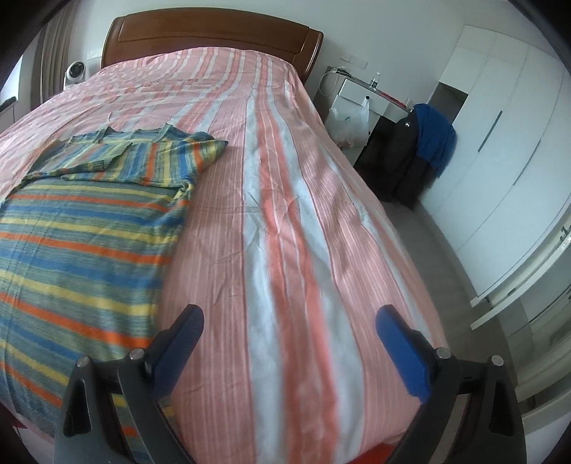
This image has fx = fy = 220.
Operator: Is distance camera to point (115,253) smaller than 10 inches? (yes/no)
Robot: yes
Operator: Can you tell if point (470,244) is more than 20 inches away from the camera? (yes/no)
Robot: yes
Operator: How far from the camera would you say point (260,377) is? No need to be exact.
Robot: 6 inches
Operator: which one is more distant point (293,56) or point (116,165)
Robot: point (293,56)
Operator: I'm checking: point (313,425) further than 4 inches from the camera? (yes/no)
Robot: yes
